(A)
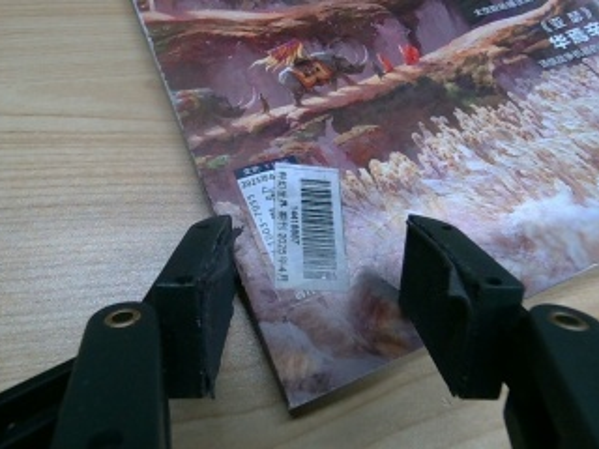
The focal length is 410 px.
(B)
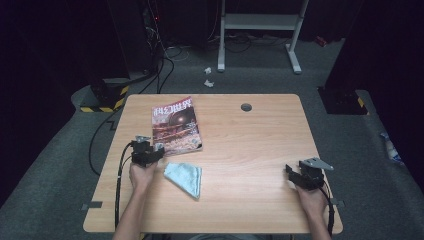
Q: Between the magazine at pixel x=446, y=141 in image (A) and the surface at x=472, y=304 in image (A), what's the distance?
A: About 8.7 cm
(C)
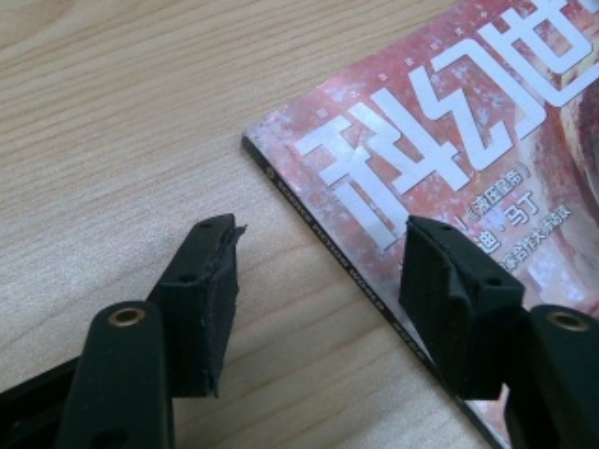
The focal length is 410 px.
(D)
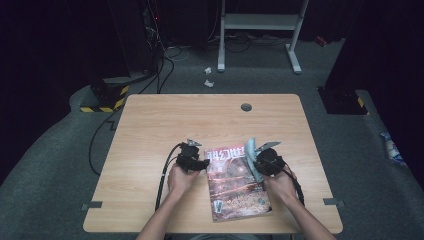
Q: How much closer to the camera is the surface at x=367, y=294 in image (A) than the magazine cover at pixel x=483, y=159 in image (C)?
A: 3.4 cm
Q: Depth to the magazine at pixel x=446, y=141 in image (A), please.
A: About 14.2 cm
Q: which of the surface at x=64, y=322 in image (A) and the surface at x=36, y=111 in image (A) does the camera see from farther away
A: The surface at x=36, y=111 in image (A)
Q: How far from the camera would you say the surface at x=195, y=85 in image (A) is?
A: About 13.6 cm
